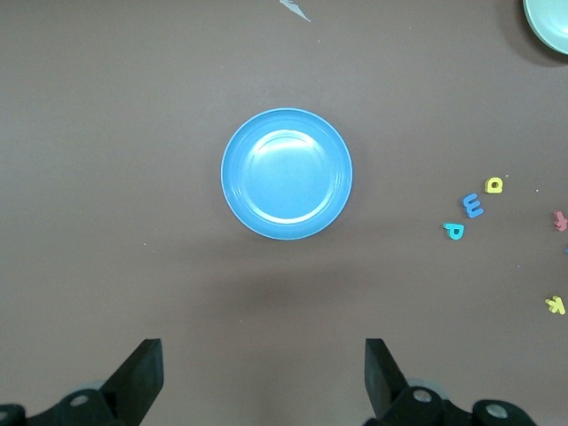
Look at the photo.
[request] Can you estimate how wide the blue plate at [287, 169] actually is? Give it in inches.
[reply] Around 7.7 inches across.
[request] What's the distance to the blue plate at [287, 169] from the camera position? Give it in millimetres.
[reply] About 533 millimetres from the camera.
